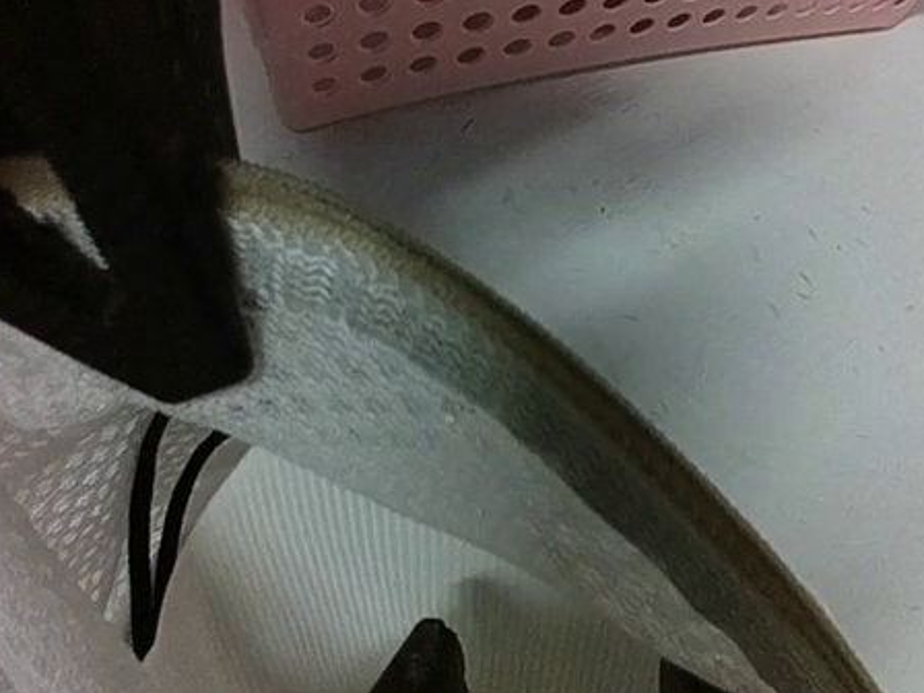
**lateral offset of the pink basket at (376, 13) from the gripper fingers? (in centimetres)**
The arm's lateral step to align the jaws with the pink basket at (376, 13) is 4.8 centimetres to the left.

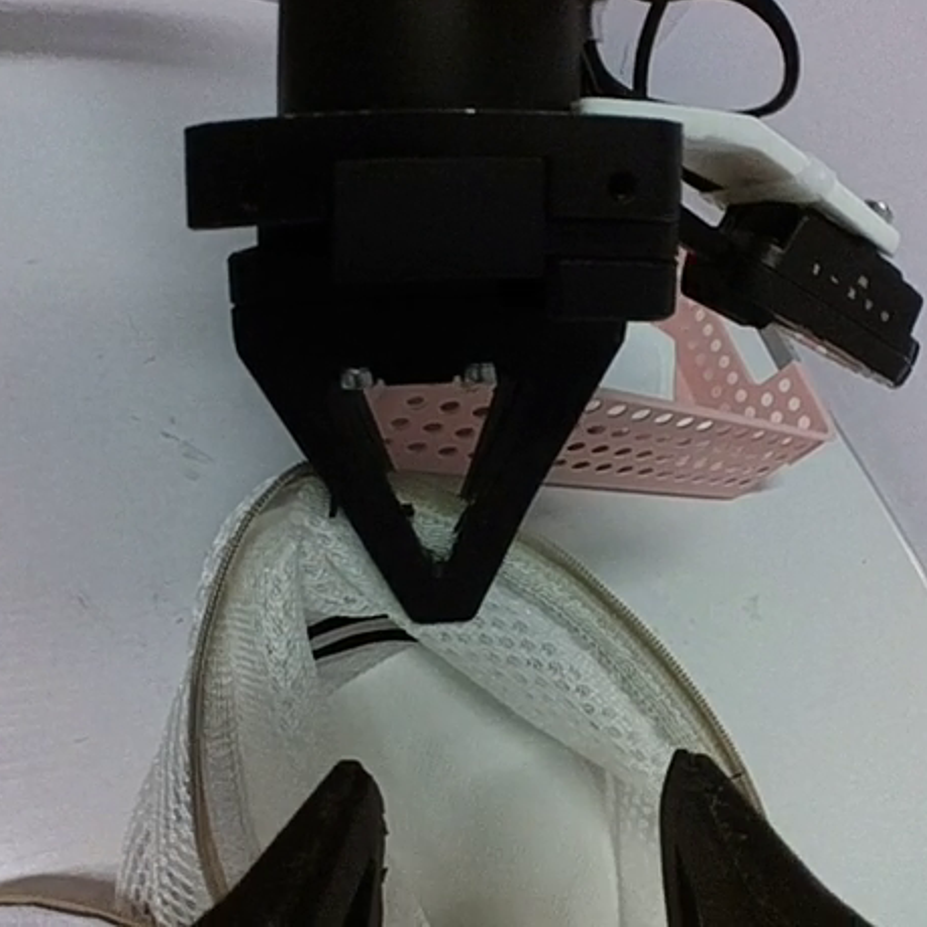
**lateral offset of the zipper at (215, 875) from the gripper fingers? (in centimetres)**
The arm's lateral step to align the jaws with the zipper at (215, 875) is 6.7 centimetres to the left.

